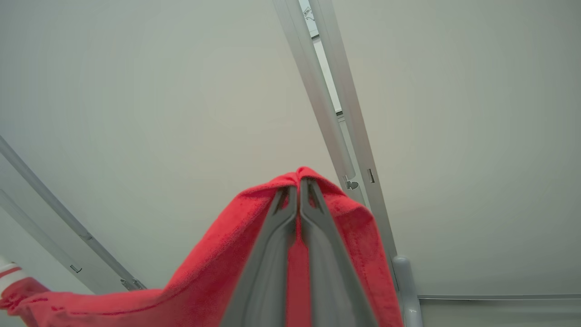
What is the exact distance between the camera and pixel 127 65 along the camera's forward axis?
1.581ft

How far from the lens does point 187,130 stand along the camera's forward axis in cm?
51.8

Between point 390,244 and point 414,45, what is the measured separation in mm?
437

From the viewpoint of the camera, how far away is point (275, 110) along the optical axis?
0.455 m

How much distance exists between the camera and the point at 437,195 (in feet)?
1.518

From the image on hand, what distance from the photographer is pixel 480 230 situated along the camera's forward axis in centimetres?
47.8

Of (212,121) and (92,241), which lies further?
(92,241)

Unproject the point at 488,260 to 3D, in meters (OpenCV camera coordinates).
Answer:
(0.462, 0.230, 0.508)

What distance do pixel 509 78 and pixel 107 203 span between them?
1036mm

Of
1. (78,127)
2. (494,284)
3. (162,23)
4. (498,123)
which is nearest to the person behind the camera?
(498,123)

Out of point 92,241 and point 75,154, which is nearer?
point 75,154

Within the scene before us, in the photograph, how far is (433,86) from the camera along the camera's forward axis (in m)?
0.377

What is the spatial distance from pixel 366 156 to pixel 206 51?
15.06 inches

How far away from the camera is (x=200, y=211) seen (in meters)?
0.627

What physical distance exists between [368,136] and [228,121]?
0.965 feet

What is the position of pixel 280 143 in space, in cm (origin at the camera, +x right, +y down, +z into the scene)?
(-2.3, -4.1, 48.5)

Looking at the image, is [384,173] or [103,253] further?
[103,253]

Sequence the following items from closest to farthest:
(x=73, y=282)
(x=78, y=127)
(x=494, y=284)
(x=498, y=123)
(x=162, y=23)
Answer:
(x=498, y=123) → (x=162, y=23) → (x=494, y=284) → (x=78, y=127) → (x=73, y=282)

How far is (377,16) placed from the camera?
0.353 meters

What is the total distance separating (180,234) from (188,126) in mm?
370

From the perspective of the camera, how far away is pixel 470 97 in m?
0.371

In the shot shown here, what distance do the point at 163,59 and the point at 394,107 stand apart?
472mm

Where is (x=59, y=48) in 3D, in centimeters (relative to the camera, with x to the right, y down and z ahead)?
(-55.2, -27.1, 49.8)
